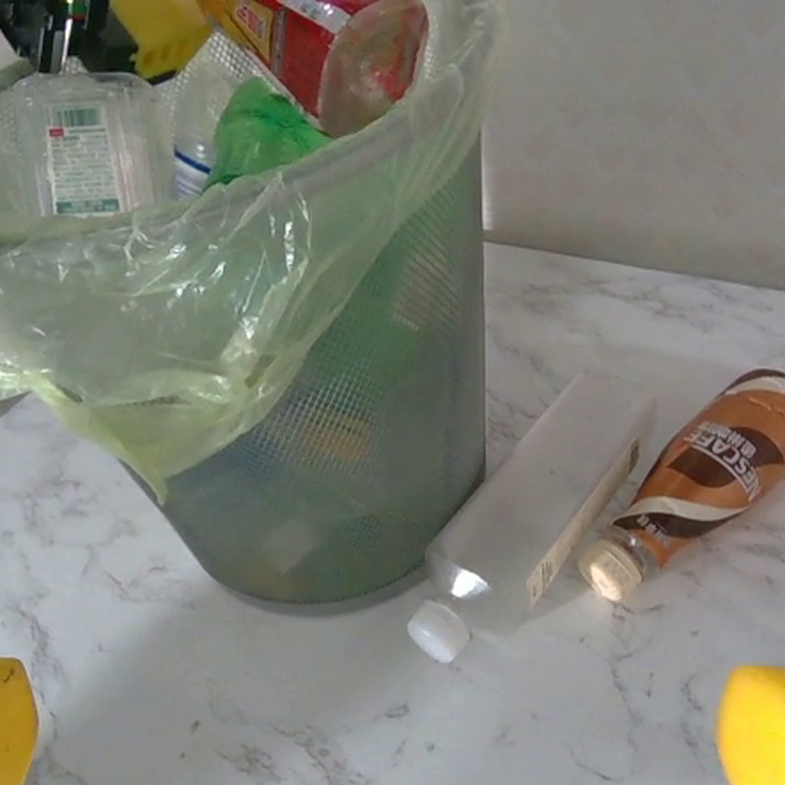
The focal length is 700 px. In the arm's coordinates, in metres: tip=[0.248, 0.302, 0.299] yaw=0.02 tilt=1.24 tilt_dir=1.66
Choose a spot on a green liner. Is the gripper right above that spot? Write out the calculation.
Green liner: pixel (71, 337)
Spot straight below the gripper: below the image
Gap right in the image ≈ -0.112 m
Gap up in the image ≈ 0.149 m
Image right, in the arm's axes = (cos(yaw), sin(yaw)) = (cos(0.02), sin(0.02)) = (1.000, 0.020)
Image up, in the arm's axes = (-sin(yaw), cos(yaw)) = (-0.020, 1.000)
Move = gap right × image right + gap up × image up = -0.112 × (1.000, 0.020) + 0.149 × (-0.020, 1.000) = (-0.115, 0.147) m
New position = tip + move = (0.248, 0.302) + (-0.115, 0.147) = (0.133, 0.449) m
Distance to move = √((-0.115)² + 0.147²) = 0.187 m
Lined up (within 0.02 m)? 0.187 ≥ 0.02, so no
